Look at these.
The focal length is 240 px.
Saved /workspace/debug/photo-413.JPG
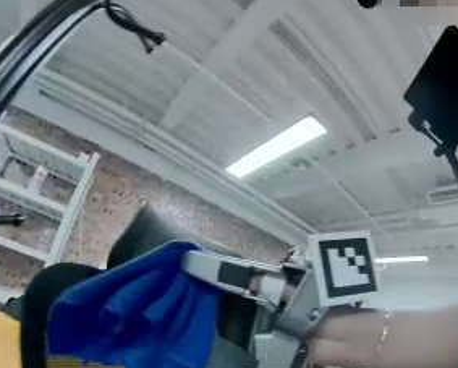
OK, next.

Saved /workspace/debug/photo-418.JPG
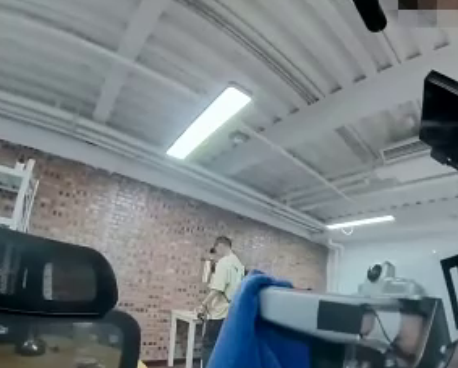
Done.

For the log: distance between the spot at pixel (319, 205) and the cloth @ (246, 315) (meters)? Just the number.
4.19
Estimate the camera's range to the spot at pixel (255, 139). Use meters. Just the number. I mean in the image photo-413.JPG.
2.94
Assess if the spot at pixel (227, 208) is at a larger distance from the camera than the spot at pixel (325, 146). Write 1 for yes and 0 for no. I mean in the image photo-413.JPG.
1
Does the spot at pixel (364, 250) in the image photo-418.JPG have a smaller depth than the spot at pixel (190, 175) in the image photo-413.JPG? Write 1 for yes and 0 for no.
0
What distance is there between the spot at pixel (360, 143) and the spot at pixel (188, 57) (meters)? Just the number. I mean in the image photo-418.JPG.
2.14
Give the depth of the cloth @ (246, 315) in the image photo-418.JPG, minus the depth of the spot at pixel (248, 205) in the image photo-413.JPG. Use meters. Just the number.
-3.40
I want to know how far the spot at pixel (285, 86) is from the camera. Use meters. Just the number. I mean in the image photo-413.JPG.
2.28
